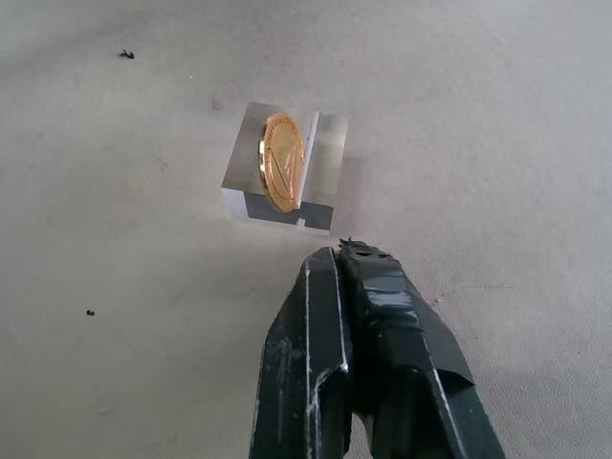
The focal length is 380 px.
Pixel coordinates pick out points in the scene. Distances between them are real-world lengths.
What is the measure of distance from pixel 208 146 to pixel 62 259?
5.5 cm

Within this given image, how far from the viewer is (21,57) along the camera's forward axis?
139 mm

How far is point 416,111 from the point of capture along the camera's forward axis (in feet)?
0.427

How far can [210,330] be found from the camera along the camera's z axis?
0.330ft

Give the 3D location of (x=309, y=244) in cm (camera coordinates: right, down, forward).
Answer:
(0.2, 0.4, 11.1)

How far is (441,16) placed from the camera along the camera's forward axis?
0.148 meters

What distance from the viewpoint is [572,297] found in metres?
0.103

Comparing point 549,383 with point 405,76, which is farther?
point 405,76

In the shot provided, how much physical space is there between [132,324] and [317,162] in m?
0.066

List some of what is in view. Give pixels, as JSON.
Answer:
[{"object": "small clear case", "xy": [325, 153]}]

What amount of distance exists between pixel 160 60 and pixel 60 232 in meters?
0.072

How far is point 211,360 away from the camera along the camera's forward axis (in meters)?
0.097

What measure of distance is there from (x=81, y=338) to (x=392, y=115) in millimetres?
117

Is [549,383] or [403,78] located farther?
[403,78]

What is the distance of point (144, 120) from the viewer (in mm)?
129

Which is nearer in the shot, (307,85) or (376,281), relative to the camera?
(376,281)

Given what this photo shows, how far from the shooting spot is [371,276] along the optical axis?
0.243 feet

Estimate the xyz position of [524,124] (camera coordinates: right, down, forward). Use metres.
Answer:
(0.076, -0.036, 0.127)
